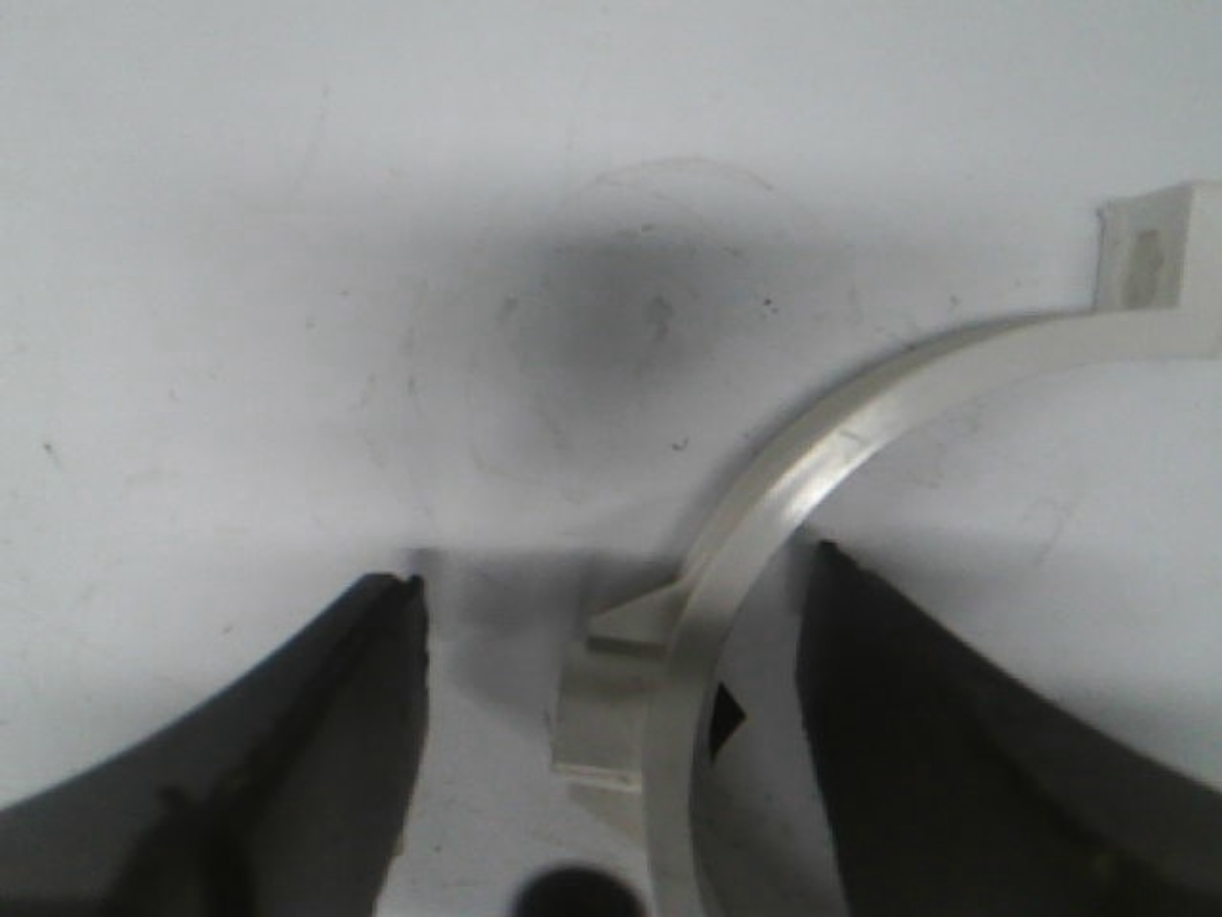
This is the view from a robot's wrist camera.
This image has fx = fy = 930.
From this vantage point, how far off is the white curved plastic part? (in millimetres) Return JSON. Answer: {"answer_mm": 122}
